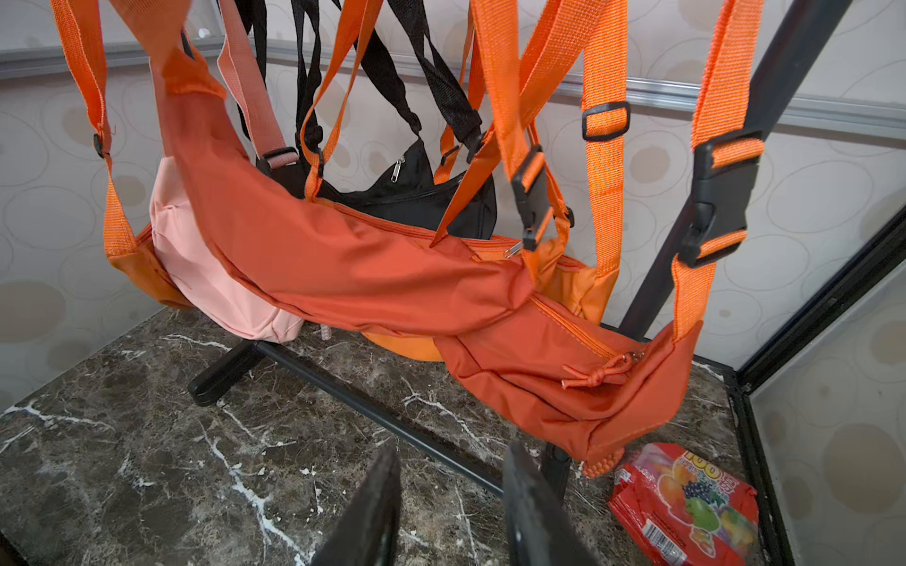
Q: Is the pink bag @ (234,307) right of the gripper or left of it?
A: left
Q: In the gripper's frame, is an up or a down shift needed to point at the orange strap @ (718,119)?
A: up
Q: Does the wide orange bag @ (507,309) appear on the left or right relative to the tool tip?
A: right
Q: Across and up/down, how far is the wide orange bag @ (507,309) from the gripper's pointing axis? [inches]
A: right 1.9; down 2.4
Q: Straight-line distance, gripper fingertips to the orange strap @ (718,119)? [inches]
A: 7.5
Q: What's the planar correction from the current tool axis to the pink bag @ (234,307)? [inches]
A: left 10.5; down 4.4
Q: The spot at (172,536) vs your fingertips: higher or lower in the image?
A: lower
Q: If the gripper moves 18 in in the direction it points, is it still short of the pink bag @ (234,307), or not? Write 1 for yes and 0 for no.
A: 0
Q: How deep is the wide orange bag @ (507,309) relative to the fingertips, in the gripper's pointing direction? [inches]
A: 7.1
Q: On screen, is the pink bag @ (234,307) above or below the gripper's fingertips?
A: above
